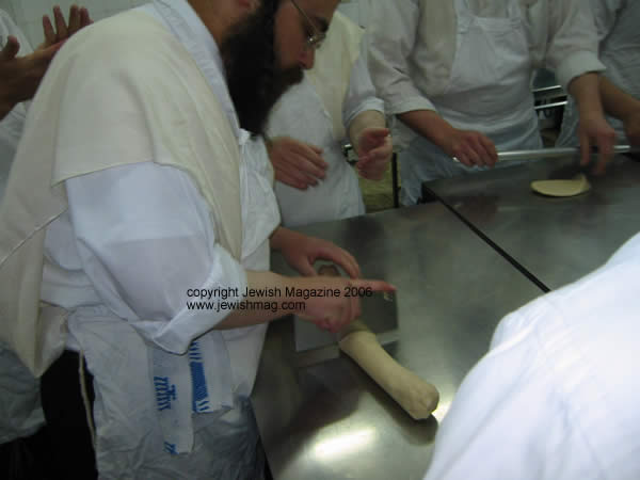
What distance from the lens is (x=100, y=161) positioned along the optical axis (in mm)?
533

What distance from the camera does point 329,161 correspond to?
57.9 inches

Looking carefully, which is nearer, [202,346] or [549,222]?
[202,346]

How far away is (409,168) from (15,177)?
4.77ft

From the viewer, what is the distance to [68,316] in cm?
76

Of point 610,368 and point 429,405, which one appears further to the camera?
point 429,405

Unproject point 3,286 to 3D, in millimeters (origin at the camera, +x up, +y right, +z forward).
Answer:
(-72, -493, 663)

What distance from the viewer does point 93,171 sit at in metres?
0.53

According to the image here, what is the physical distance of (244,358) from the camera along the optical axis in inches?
31.0

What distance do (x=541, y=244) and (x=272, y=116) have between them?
2.86 feet

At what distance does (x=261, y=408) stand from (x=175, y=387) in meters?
0.16

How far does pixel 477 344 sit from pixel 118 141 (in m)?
0.69

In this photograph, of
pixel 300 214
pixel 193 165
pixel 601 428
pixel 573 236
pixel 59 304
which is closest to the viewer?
pixel 601 428

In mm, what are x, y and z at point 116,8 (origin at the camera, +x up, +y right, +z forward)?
(1455, -1275, 2664)

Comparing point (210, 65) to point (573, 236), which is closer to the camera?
point (210, 65)

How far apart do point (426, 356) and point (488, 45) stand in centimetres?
119

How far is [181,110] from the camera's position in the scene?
0.61 meters

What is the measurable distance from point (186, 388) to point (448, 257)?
0.68m

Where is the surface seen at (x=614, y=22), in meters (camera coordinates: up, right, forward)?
(0.89, 1.21, 1.74)

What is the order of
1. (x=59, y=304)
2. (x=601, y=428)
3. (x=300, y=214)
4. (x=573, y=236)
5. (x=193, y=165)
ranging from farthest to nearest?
(x=300, y=214) → (x=573, y=236) → (x=59, y=304) → (x=193, y=165) → (x=601, y=428)

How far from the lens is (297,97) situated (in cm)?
137

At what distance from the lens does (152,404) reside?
2.52 feet

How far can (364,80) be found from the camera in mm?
1438
